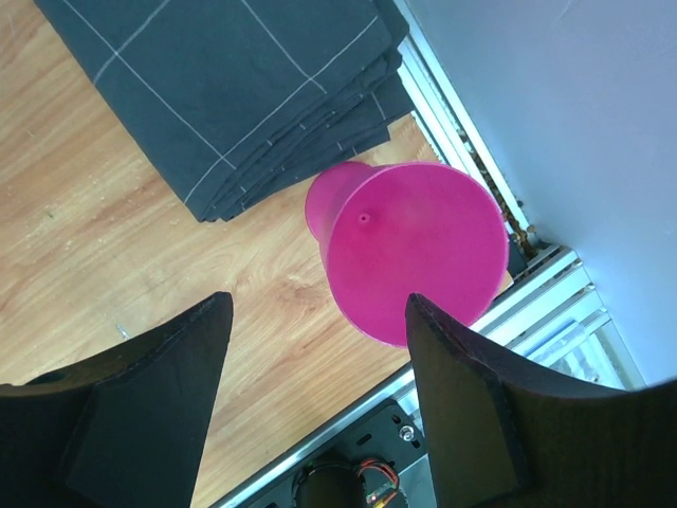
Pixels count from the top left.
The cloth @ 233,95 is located 7.7 inches from the end effector's fingertips.
